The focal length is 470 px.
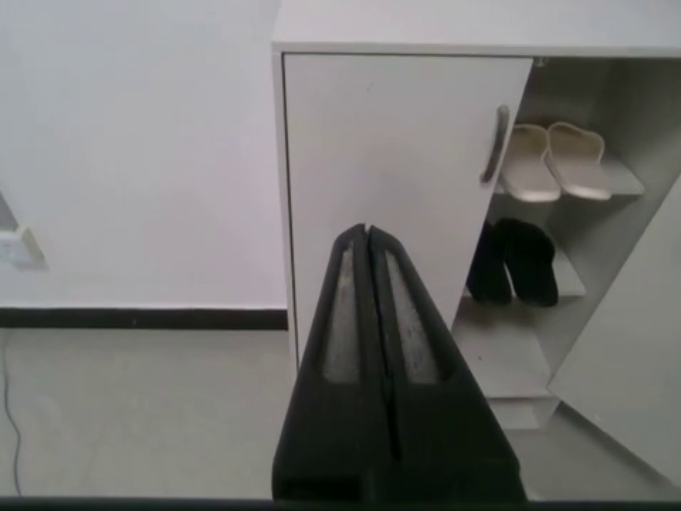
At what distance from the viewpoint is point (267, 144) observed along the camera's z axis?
0.84 metres

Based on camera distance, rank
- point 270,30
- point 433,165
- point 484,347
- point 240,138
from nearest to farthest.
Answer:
point 433,165 < point 270,30 < point 240,138 < point 484,347

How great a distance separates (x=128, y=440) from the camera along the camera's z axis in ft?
3.24

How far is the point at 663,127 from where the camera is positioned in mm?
659

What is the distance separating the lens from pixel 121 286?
3.576ft

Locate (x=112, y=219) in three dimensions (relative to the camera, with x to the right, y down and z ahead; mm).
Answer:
(-478, -76, 959)

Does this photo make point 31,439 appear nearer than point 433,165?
No

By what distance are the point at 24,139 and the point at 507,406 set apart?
3.727ft

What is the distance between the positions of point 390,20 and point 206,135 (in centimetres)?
45.4

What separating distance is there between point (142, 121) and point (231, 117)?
0.527 ft

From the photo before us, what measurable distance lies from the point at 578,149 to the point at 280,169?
479 mm

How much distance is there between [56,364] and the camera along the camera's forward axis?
1.10 meters

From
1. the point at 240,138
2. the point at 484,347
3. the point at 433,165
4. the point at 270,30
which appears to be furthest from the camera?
the point at 484,347

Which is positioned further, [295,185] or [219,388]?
[219,388]

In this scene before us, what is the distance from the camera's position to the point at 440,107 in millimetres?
515

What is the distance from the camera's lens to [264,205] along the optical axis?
3.116ft

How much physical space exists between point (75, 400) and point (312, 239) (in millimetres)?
794

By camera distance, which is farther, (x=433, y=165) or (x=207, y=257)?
(x=207, y=257)

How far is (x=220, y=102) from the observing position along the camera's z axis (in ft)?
2.64

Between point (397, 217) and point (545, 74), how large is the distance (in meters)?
0.42

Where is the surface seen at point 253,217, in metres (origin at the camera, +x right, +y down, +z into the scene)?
(-0.183, -0.079, 0.968)

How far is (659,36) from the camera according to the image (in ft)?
1.65

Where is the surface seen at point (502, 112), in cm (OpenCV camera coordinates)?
(17.9, -15.8, 51.8)
